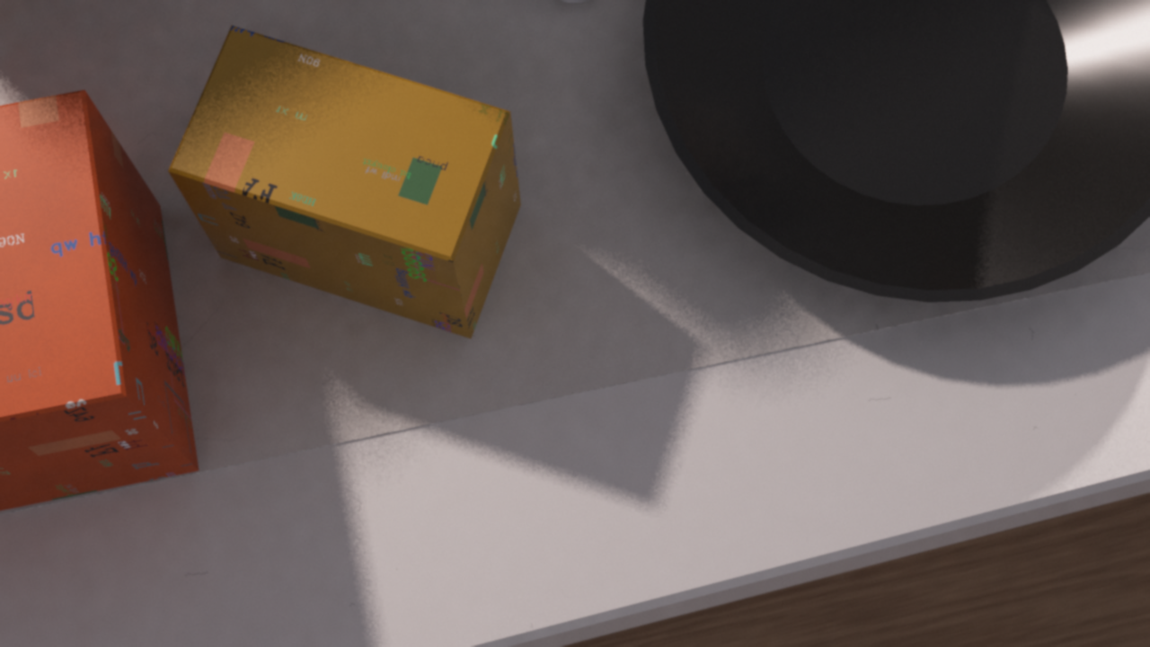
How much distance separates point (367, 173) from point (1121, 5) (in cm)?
20.0

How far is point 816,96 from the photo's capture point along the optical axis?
17.96 inches

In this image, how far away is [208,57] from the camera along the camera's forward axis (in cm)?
46.6

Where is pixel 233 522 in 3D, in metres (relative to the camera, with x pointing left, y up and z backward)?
(0.082, -0.048, -0.430)

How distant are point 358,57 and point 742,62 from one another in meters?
0.10

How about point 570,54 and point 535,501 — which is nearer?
point 535,501

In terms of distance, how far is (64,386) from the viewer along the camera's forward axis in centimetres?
36.6

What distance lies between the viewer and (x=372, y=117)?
1.298 ft

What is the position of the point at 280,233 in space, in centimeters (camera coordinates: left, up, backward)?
(6.7, 2.1, -41.0)

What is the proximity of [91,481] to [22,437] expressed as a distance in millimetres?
46

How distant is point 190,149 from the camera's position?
39.4 centimetres

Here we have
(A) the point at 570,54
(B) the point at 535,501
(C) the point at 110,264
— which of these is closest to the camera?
(C) the point at 110,264

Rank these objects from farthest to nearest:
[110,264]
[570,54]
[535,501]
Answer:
[570,54]
[535,501]
[110,264]

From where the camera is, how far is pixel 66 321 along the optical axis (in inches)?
14.55

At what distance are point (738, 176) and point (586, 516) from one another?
0.09m

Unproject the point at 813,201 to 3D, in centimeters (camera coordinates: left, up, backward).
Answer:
(-5.9, 3.0, -44.2)

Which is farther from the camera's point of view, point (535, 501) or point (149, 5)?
point (149, 5)

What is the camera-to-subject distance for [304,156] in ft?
1.29

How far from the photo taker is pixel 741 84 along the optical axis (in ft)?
1.49

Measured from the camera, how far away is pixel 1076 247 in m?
0.43

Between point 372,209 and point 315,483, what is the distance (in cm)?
7.9

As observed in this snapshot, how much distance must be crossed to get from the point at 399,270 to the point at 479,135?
0.122ft

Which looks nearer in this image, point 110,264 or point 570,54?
point 110,264
